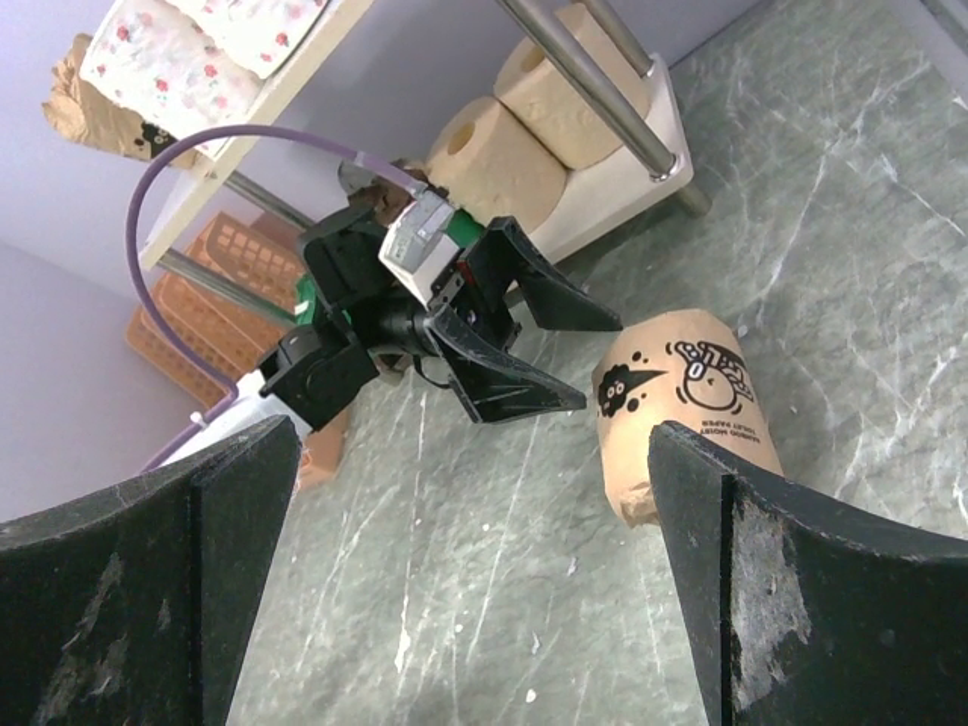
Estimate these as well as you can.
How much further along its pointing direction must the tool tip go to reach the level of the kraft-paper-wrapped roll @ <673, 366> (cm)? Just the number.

16.2

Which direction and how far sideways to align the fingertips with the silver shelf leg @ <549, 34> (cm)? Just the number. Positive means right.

4.1

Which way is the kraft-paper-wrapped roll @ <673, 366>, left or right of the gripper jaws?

right

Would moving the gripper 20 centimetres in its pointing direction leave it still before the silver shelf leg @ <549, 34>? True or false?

True.

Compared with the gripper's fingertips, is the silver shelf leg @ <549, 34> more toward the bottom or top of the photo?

Top.

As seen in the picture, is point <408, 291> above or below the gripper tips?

Above.

